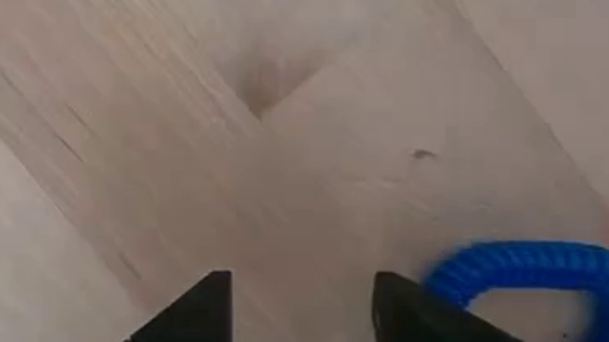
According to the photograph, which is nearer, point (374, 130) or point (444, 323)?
point (444, 323)

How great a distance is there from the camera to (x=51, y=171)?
11.4 centimetres

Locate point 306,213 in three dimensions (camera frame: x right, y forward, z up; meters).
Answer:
(0.000, 0.118, -0.009)

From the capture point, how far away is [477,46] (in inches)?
4.67

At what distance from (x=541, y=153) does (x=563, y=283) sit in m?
0.028

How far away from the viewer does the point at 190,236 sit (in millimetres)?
117

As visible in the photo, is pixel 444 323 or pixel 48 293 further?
pixel 48 293

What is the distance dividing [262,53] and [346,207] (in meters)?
0.038

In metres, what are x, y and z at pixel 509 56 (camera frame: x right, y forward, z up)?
(0.043, 0.119, 0.024)

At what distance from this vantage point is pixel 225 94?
0.116 metres

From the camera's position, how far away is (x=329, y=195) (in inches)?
4.64

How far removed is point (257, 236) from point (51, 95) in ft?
0.180

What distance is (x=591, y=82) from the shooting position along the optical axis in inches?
4.74

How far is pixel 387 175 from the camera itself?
0.118 metres

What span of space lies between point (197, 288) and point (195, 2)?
0.062 metres

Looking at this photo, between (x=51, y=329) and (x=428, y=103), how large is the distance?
0.322 ft

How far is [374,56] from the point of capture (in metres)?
0.118

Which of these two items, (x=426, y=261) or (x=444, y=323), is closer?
(x=444, y=323)

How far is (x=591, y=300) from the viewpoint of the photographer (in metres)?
0.121

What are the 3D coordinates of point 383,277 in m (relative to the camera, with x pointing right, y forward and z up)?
(0.015, 0.106, -0.021)
